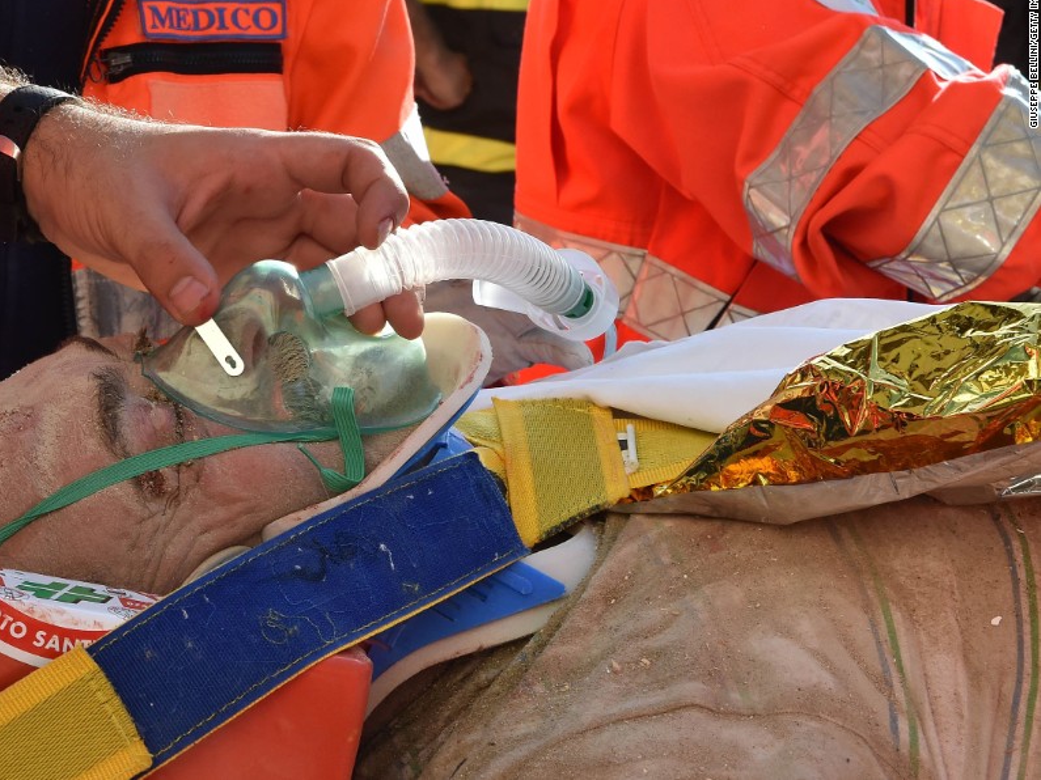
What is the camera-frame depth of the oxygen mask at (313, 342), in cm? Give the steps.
Edges: (154, 384), (606, 276)
True size across the view ≈ 23.4 cm
Size in the image = √((606 - 154)² + (384 - 276)²) = 465 px
Focal length ≈ 3610 px
Depth = focal length × true size / size in the image = 3610 × 23.4 / 465 = 181.7 cm
